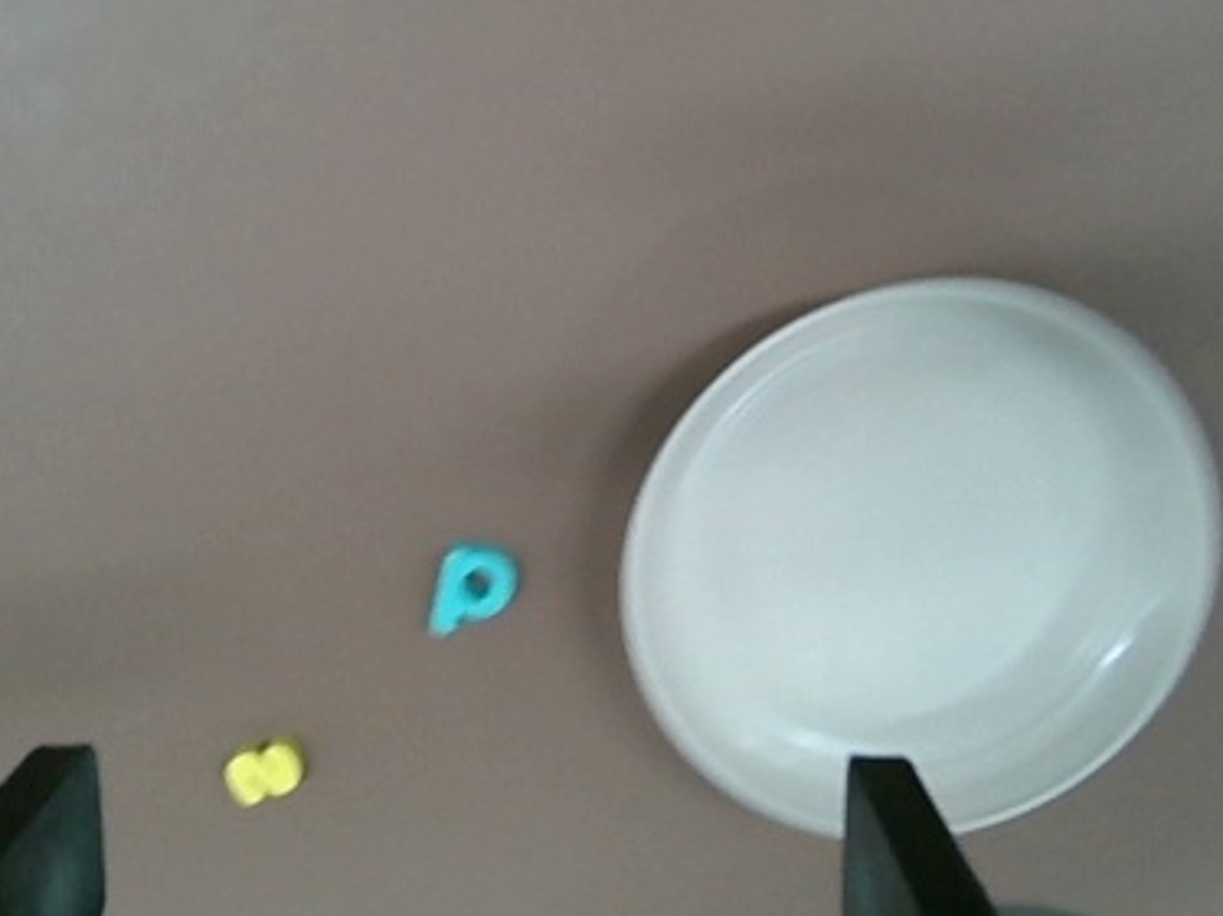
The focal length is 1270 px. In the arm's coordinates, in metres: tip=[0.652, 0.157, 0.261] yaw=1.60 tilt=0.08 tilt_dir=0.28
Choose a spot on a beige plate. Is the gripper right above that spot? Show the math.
Beige plate: pixel (923, 551)
Where the gripper would land: (511, 352)
Offset right in the picture ≈ 0.140 m
Offset up in the picture ≈ -0.072 m
Picture right, in the arm's axes = (cos(yaw), sin(yaw)) = (cos(1.60), sin(1.60)) = (-0.029, 1.000)
Picture up, in the arm's axes = (-sin(yaw), cos(yaw)) = (-1.000, -0.029)
Move = offset right · picture right + offset up · picture up = 0.140 · (-0.029, 1.000) + (-0.072) · (-1.000, -0.029) = (0.068, 0.142) m
New position = tip + move = (0.652, 0.157) + (0.068, 0.142) = (0.720, 0.299) m
Distance to move = √(0.068² + 0.142²) = 0.157 m
Lined up (within 0.02 m)? 0.157 ≥ 0.02, so no
